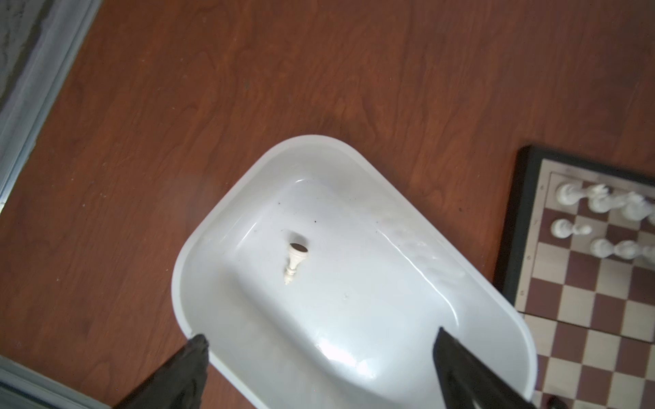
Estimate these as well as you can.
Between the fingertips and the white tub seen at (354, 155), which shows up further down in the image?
the fingertips

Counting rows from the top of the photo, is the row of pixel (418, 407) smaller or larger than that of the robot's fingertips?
larger

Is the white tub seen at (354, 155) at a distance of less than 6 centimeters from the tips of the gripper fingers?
no

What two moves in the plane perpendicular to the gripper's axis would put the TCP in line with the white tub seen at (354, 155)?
right by 2.4 centimeters, up by 5.1 centimeters

